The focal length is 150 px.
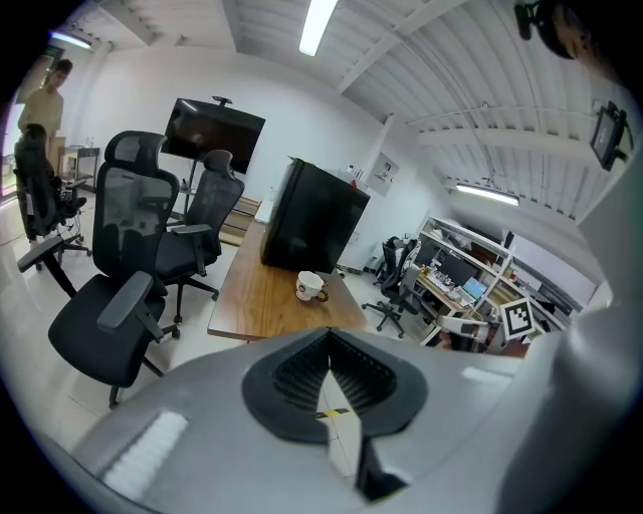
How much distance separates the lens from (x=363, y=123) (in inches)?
73.72

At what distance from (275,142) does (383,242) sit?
2386 mm

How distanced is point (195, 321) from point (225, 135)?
1.902 meters

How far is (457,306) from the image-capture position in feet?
4.703

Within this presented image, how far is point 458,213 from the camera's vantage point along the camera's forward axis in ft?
10.829

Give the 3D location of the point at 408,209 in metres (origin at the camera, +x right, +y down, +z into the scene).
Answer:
(1.681, -0.913, 2.710)

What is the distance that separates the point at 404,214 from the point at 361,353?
320.7 centimetres

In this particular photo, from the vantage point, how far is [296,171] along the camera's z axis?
0.535 metres

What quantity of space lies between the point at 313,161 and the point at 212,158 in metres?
1.470

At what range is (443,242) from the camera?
279.7 cm

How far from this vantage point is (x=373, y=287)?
273.6 cm

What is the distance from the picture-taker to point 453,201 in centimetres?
308.8

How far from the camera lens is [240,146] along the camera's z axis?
1.385m

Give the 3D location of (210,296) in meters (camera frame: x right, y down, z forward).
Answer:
(-1.002, 0.369, 1.141)

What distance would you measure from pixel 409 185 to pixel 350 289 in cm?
219.0

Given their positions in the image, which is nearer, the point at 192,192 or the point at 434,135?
the point at 192,192

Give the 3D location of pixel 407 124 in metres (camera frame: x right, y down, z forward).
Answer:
(1.395, -2.174, 1.862)

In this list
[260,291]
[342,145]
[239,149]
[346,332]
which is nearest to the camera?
[346,332]

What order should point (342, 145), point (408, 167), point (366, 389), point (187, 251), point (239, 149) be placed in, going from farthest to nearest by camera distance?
point (408, 167), point (342, 145), point (239, 149), point (187, 251), point (366, 389)

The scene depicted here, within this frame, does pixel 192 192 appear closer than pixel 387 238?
Yes

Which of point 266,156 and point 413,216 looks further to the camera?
point 413,216

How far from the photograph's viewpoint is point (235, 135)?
4.274ft

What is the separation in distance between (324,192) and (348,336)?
0.598 metres
